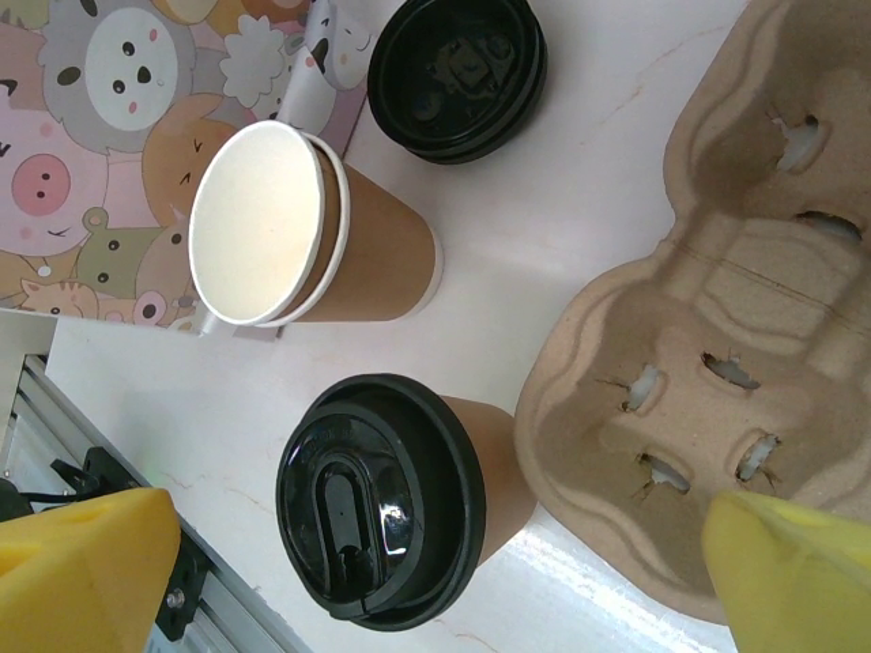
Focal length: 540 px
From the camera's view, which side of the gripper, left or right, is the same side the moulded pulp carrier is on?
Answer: right
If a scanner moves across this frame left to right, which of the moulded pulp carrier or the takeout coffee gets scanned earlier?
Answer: the takeout coffee
